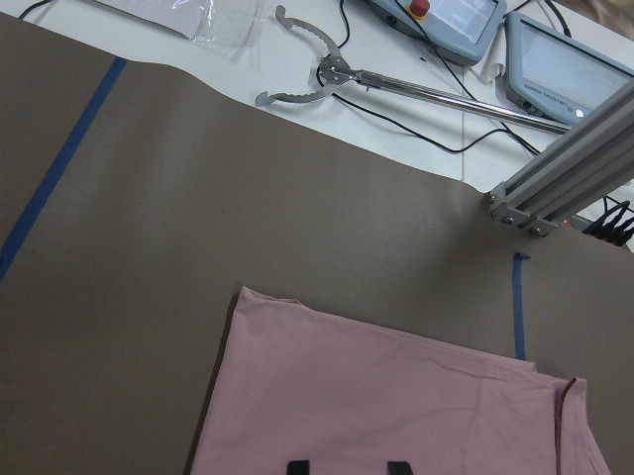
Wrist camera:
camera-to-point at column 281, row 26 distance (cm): 64.3
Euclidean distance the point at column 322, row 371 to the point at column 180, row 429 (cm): 10.3
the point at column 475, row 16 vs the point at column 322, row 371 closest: point at column 322, row 371
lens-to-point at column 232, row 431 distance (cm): 29.5
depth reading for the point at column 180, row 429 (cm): 28.7
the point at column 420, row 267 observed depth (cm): 40.5
